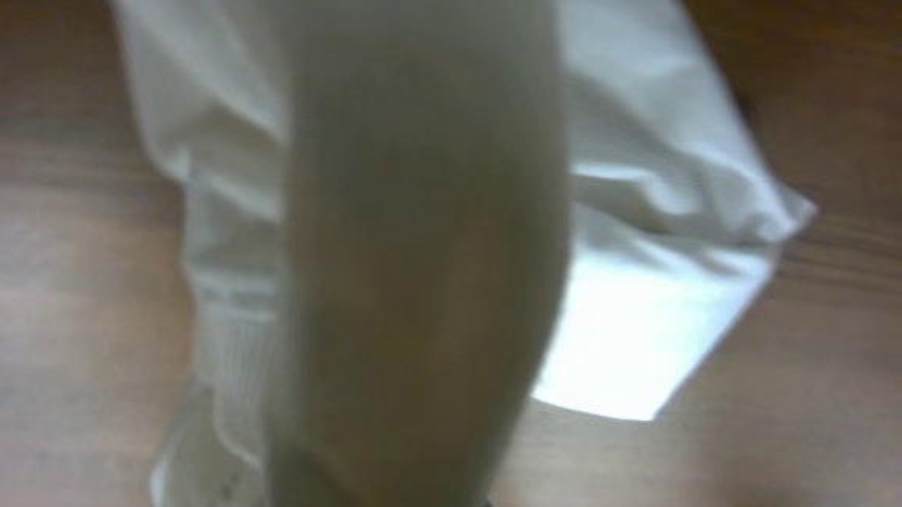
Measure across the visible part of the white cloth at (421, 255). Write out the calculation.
True size: about 27.9 cm
Edges: (185, 257), (777, 253)
Apparent size = sqrt((777 - 185)^2 + (257 - 253)^2) = 592 px
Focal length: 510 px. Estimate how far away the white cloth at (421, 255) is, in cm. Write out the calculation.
Depth = focal length * true size / apparent size = 510 * 27.9 / 592 = 24.0 cm
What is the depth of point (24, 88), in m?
0.189
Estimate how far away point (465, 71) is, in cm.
19.2
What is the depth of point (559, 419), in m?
0.316
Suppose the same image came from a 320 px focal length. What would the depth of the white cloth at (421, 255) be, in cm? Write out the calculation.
Depth = focal length * true size / apparent size = 320 * 27.9 / 592 = 15.1 cm
